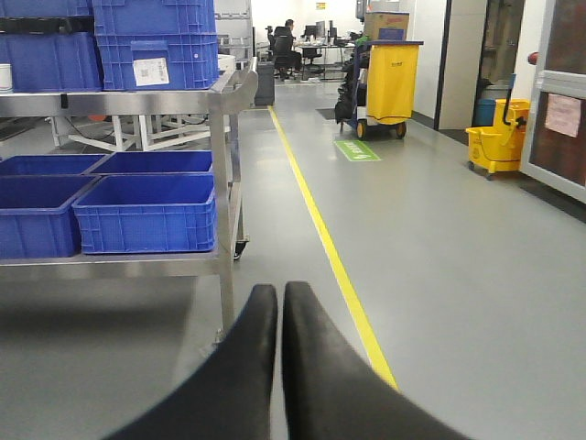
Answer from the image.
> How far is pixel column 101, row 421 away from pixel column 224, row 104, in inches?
The distance from pixel column 101, row 421 to pixel column 224, row 104 is 37.3 inches.
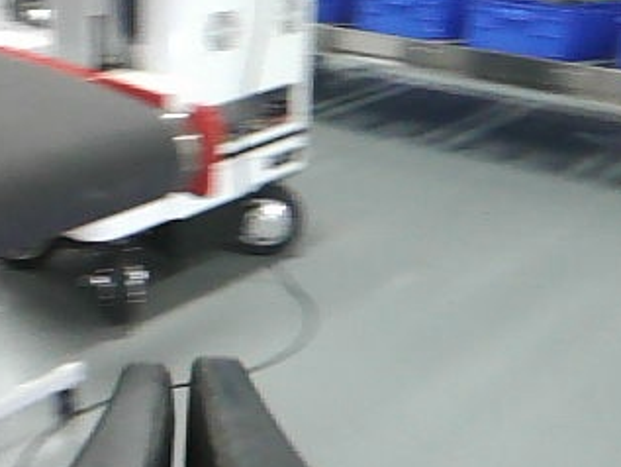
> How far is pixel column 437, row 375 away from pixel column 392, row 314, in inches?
The distance from pixel column 437, row 375 to pixel column 392, row 314 is 10.3 inches.
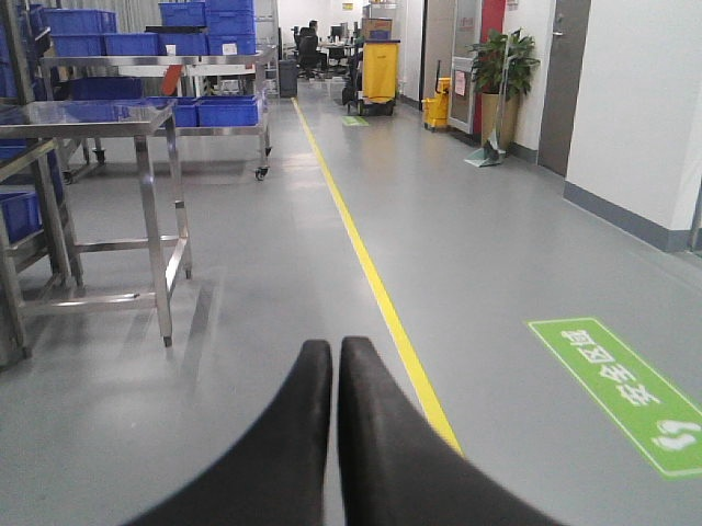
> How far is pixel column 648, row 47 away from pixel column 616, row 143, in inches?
The distance from pixel column 648, row 47 to pixel column 616, row 143 is 19.8 inches.
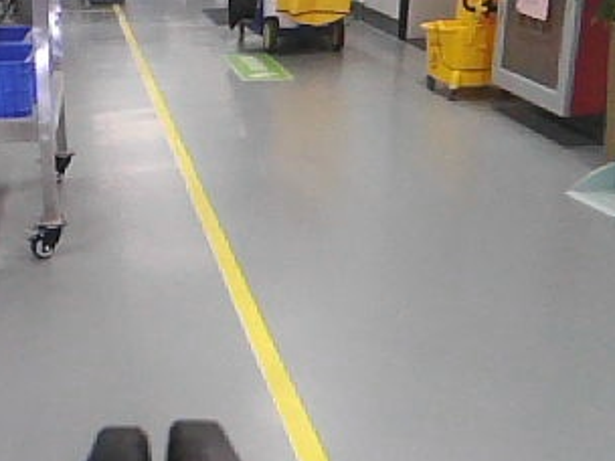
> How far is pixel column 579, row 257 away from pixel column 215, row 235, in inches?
The distance from pixel column 579, row 257 to pixel column 215, row 235 is 39.7 inches.
